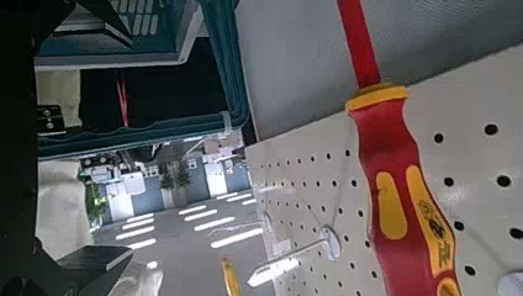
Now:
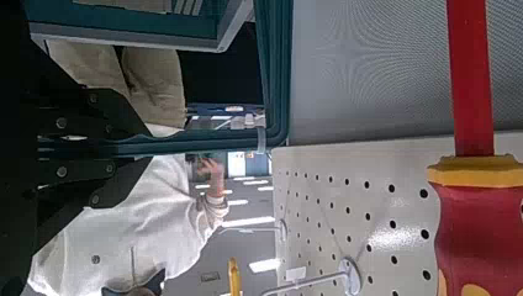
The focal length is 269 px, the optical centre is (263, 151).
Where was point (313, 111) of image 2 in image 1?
[276, 106]
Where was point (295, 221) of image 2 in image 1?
[276, 209]
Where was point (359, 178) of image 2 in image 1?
[322, 152]
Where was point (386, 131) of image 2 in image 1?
[337, 108]
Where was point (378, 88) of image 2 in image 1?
[324, 73]
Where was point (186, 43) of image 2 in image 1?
[148, 59]
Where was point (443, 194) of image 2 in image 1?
[355, 118]
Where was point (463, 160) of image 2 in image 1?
[361, 90]
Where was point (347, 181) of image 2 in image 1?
[312, 158]
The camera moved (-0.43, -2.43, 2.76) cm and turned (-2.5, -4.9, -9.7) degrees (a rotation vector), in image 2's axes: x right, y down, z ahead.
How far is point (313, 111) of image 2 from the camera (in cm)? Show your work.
Same point in image 1: (276, 106)
Lens distortion: small
Corrected for the turn = (276, 106) rotated by (2.5, 4.9, 9.7) degrees = (308, 98)
Disparity in y = 98 - 111 = -13 px
Pixels from centre = 98 - 151 = -53 px
Depth = (focal length * move down - pixels from centre * move ahead) / disparity = (269 * (-2.43) - (-53) * 2.76) / (-13) = (-653.67 - (-146.28)) / (-13) = -507.39 / (-13) = 39.0 cm
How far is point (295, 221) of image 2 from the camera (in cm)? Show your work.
Same point in image 1: (276, 209)
Lens distortion: small
Corrected for the turn = (276, 209) rotated by (2.5, 4.9, 9.7) degrees = (290, 200)
Disparity in y = 200 - 221 = -21 px
Pixels from centre = 200 - 151 = 49 px
Depth = (focal length * move down - pixels from centre * move ahead) / disparity = (269 * (-2.43) - 49 * 2.76) / (-21) = (-653.67 - 135.24) / (-21) = -788.91 / (-21) = 37.6 cm
